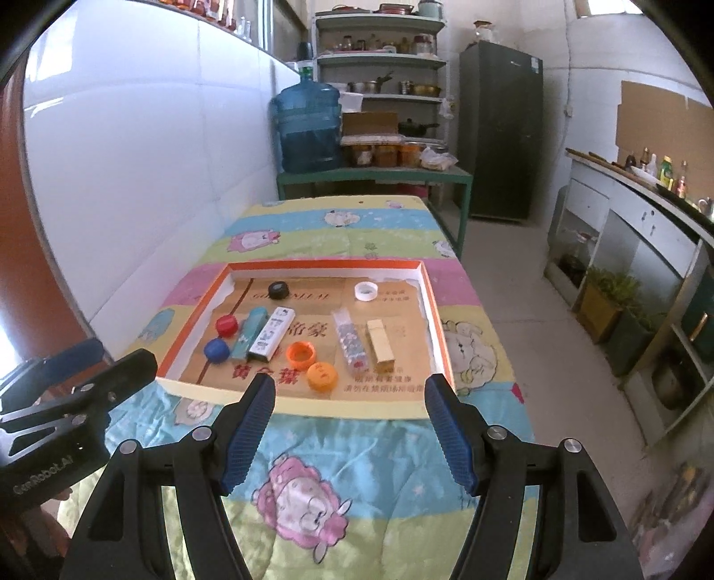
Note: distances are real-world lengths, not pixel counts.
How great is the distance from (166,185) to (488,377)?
574 mm

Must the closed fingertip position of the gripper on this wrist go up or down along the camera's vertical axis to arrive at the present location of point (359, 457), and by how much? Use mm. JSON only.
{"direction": "down", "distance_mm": 90}

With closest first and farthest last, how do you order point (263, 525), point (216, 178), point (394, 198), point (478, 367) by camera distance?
1. point (263, 525)
2. point (478, 367)
3. point (216, 178)
4. point (394, 198)

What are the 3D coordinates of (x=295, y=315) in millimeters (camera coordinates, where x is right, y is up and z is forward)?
(-71, -11, 346)

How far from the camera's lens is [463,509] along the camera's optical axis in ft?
0.528

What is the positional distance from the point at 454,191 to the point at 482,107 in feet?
2.814

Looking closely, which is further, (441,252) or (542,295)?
(542,295)

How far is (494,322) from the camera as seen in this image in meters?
1.071

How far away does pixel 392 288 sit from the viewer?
0.385 m

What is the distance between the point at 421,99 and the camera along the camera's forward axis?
1.573 m

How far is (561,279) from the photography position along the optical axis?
116.4 cm

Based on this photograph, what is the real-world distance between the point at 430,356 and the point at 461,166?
2.122 meters

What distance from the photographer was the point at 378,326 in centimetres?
30.0

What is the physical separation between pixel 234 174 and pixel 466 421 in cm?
78.4

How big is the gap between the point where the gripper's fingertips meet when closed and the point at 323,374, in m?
0.138

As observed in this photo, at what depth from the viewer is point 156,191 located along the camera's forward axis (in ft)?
1.162

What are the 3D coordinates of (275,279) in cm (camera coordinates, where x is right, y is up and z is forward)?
(-11.8, 4.1, 41.4)

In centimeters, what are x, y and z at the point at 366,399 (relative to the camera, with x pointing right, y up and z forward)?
(1.4, -8.9, 25.2)

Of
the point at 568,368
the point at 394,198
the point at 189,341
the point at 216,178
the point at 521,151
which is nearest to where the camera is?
the point at 189,341

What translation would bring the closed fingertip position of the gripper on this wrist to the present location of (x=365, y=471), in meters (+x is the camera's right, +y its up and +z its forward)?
(0.010, -0.098, 0.067)

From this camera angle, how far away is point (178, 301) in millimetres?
385

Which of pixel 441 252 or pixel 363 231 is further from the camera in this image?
pixel 363 231

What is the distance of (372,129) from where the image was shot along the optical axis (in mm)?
1016

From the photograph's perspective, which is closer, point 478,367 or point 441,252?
point 478,367

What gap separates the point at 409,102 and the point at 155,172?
2.152m

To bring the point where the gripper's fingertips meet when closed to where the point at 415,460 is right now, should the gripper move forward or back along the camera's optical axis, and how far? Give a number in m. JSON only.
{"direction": "forward", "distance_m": 0.072}

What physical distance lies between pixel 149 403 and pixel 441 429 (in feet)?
1.010
